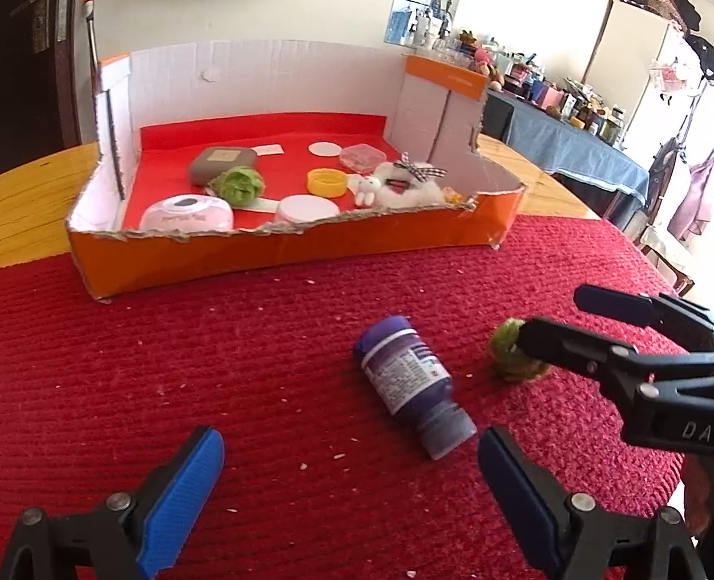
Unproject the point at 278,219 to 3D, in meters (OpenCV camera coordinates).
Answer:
(-0.046, -0.042, 0.200)

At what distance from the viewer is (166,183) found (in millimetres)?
237

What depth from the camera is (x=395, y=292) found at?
191 millimetres

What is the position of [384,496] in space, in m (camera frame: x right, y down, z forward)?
(0.010, 0.075, 0.111)

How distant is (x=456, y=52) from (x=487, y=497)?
5.020ft

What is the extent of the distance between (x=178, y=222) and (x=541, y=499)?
0.582 ft

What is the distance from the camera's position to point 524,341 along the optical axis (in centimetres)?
13.9

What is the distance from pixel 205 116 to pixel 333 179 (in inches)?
5.95

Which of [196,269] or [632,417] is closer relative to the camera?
[632,417]

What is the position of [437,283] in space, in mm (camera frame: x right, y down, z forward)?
(48, -5, 205)

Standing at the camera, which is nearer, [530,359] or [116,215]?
[530,359]

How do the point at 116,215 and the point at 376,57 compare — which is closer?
the point at 116,215

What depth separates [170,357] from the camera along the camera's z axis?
0.445 feet

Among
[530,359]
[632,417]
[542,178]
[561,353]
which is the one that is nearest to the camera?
[632,417]

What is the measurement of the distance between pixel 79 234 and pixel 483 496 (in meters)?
0.20

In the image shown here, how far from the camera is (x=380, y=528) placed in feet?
0.33

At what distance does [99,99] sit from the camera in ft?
0.48

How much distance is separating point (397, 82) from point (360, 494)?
1.215 feet

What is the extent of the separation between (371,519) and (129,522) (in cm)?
8.2

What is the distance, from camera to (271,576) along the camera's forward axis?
0.08 metres

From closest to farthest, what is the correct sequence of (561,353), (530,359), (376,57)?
(561,353), (530,359), (376,57)

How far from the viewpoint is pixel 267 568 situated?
3.32 inches

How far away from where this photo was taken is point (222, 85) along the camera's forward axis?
10.60 inches
